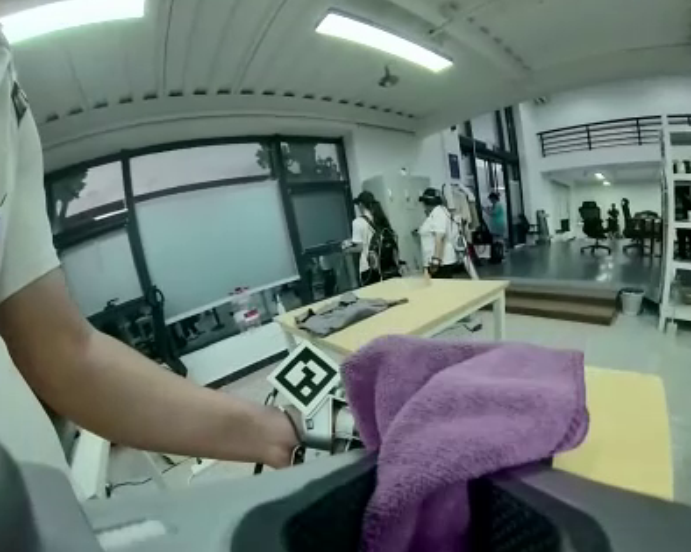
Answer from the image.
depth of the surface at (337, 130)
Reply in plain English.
348 cm or so.

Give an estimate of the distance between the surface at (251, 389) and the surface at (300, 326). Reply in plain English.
About 163 cm.

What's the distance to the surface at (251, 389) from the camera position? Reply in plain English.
The camera is 243 cm from the surface at (251, 389).

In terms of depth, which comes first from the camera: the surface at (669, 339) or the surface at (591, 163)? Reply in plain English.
Closer: the surface at (669, 339)

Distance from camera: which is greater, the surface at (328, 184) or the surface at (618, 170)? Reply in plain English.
The surface at (618, 170) is deeper.

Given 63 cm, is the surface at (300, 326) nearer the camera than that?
no

